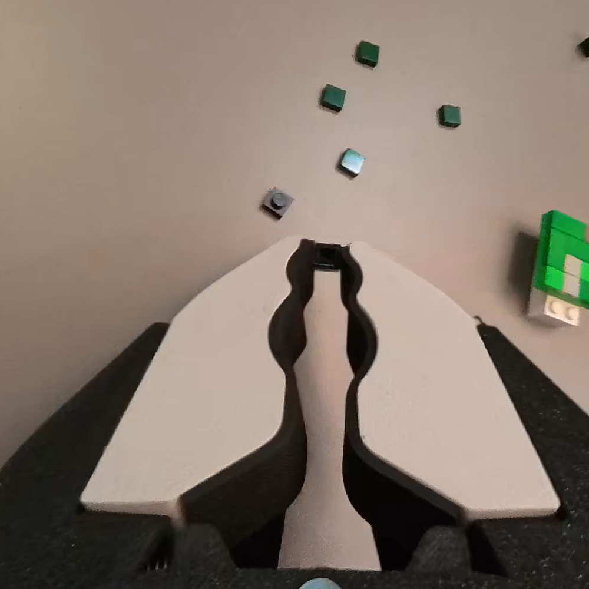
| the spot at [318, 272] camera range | 17 cm |
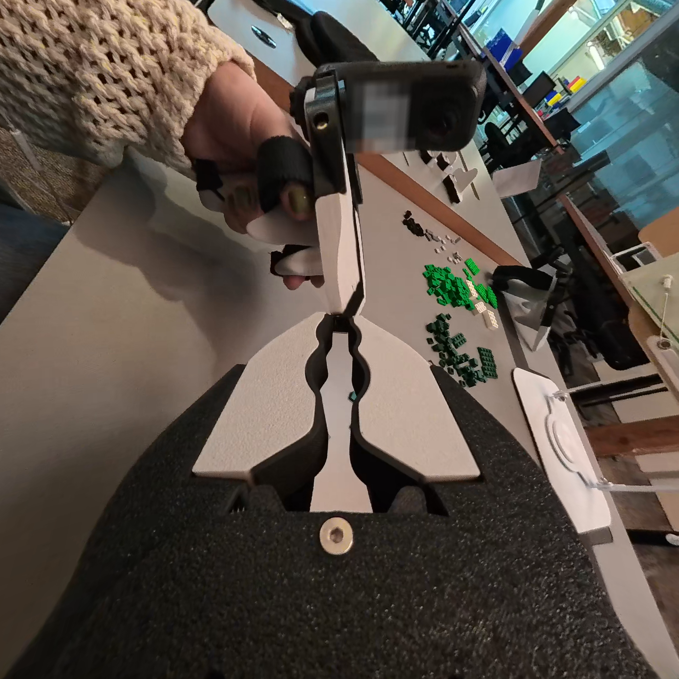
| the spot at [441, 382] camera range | 9 cm |
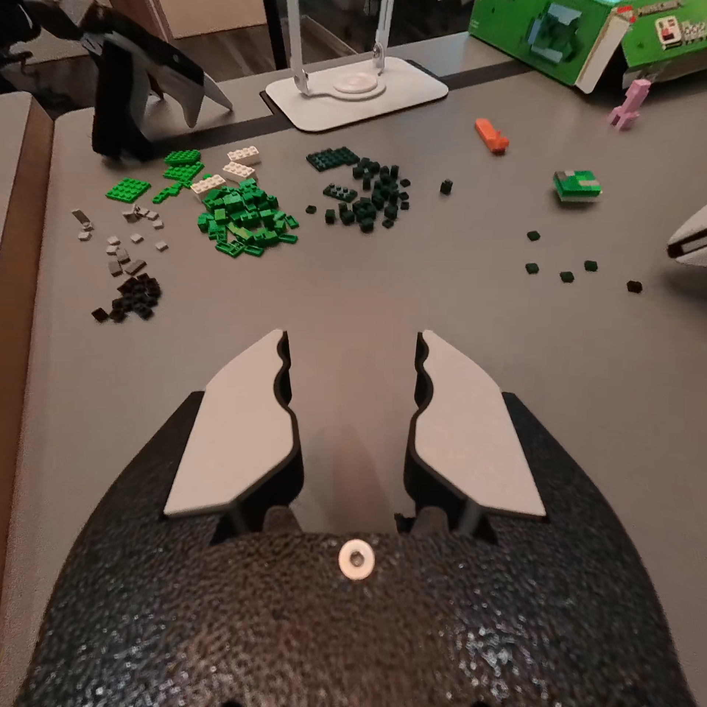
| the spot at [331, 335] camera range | 22 cm |
